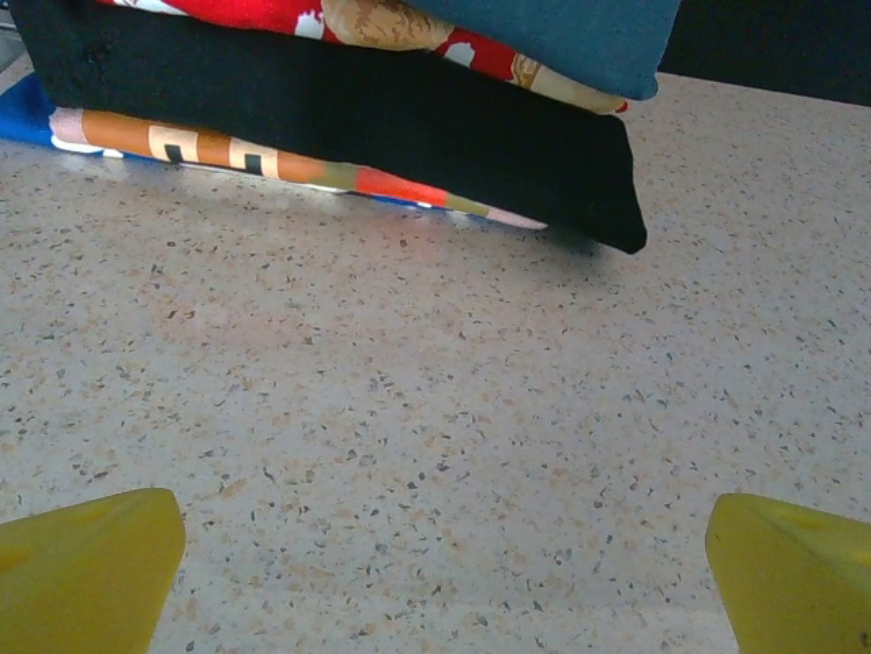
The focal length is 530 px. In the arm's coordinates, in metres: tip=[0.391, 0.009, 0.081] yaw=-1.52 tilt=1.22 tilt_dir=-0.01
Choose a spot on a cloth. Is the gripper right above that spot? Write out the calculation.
Cloth: pixel (415, 116)
Going straight down, the gripper lands at: (399, 622)
Error right in the image ≈ -0.011 m, ignoring height (the point only appears right of the landing spot because of the viewpoint)
Error up in the image ≈ 0.157 m
Image right, in the arm's axes = (cos(yaw), sin(yaw)) = (cos(-1.52), sin(-1.52)) = (0.051, -0.999)
Image up, in the arm's axes = (-sin(yaw), cos(yaw)) = (0.999, 0.051)
Move = error right · image right + error up · image up = -0.011 · (0.051, -0.999) + 0.157 · (0.999, 0.051) = (0.156, 0.019) m
Goal = tip + move = (0.391, 0.009) + (0.156, 0.019) = (0.547, 0.028) m
Distance to move = √(0.156² + 0.019²) = 0.157 m
Lined up (within 0.02 m)? 0.157 ≥ 0.02, so no
